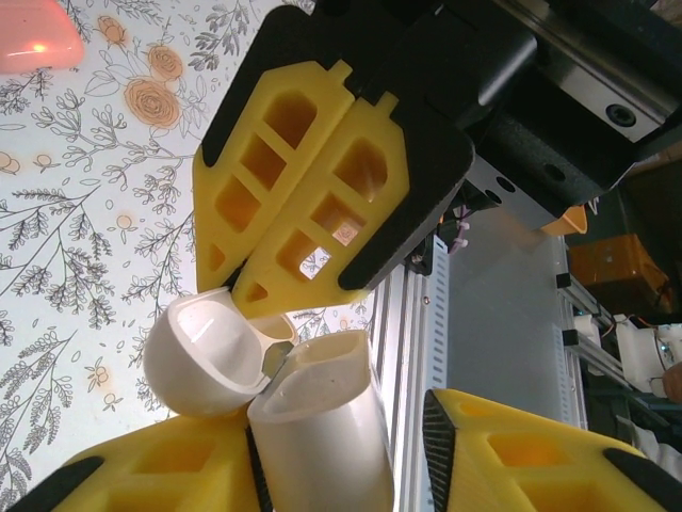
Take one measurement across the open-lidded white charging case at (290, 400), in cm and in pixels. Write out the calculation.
Real span ~ 3.7 cm
Edge pixels: (160, 400), (378, 400)
Span in pixels = 378 - 160 = 218 px
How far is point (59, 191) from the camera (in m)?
0.245
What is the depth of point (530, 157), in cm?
10.4
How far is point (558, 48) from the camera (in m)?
0.078
